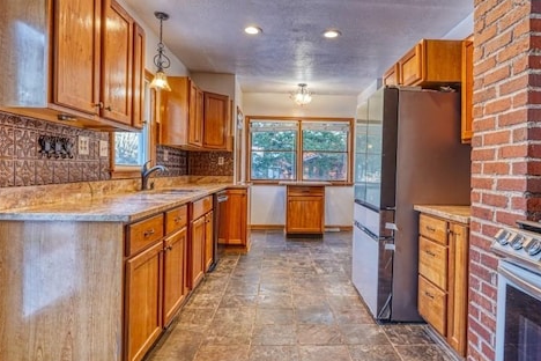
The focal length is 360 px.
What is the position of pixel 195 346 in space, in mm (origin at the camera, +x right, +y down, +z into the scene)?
(-436, 990, 2252)

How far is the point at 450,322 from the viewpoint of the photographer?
2.00m

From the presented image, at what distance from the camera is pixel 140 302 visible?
1.93m

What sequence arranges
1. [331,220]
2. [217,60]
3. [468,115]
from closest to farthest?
[468,115]
[217,60]
[331,220]

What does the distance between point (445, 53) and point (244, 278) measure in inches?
102

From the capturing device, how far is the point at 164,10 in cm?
315

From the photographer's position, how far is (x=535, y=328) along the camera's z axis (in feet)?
3.59

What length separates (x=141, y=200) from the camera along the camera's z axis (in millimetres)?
2421

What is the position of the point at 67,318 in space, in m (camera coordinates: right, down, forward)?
(-0.89, 0.61, 1.71)

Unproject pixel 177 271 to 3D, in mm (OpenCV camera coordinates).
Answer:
(-628, 621, 2586)

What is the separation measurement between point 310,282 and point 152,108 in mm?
2292

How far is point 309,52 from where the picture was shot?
418 cm

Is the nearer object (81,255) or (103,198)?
(81,255)

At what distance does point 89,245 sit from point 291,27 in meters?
2.64

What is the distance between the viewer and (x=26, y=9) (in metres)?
1.60

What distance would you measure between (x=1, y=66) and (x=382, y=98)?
2082 millimetres

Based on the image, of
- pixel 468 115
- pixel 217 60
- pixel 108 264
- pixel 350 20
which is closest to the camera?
pixel 108 264

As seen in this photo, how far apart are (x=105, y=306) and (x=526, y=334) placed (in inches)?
65.8

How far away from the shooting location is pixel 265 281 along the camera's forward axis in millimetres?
3471

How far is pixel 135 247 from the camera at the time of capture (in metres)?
1.84

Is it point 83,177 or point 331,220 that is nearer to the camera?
point 83,177

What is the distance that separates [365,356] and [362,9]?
2603mm

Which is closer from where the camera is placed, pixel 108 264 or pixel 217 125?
pixel 108 264
